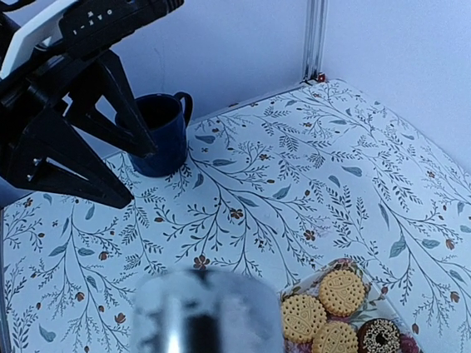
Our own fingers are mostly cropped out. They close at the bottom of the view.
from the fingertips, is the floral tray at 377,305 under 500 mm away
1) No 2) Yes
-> 2) Yes
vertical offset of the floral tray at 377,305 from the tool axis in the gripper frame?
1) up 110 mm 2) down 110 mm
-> 2) down 110 mm
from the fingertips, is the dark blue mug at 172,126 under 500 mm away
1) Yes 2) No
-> 1) Yes
